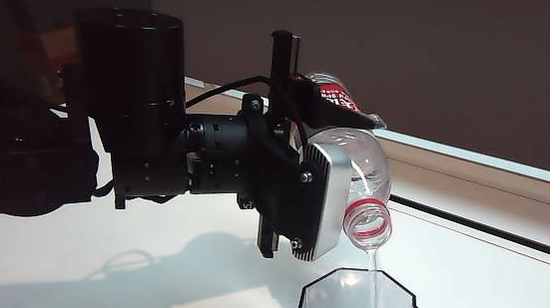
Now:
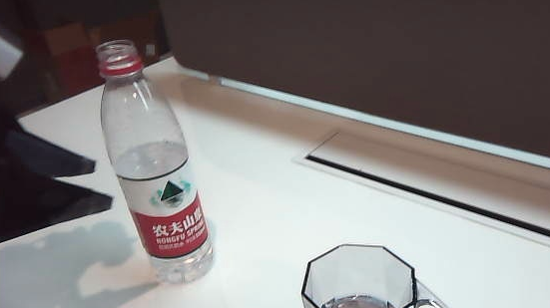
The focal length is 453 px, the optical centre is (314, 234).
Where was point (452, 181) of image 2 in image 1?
[454, 196]
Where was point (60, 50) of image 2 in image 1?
[58, 52]
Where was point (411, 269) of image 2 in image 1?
[412, 296]
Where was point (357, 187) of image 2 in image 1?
hidden
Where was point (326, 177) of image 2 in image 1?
hidden
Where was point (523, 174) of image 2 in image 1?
[527, 189]
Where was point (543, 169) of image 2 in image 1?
[547, 184]
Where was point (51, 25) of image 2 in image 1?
[50, 27]
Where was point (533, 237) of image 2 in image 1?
[537, 256]
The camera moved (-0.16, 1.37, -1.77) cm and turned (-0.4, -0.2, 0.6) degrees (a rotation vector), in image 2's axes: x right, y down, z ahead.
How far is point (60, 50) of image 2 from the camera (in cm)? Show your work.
Match in image 1: (58, 52)
Lens distortion: small
Without the rotation = (58, 52) rotated by (0.4, 0.2, -0.6) degrees = (57, 51)
Shift in x = 57 − 60 = -3 px, too small to triangulate
Estimated depth ≈ 246.0 cm
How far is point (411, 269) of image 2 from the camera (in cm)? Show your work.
Match in image 1: (412, 296)
Lens distortion: small
Without the rotation = (412, 296) rotated by (0.4, 0.2, -0.6) degrees = (414, 292)
Shift in y = 292 − 269 = 23 px
Pixels from centre = 292 − 234 = 58 px
Depth = (focal length × move down − pixels from centre × move ahead) / shift = (453 × 1.37 − 58 × (-1.77)) / 23 = (620.61 − (-102.66)) / 23 = 723.27 / 23 = 31.4 cm
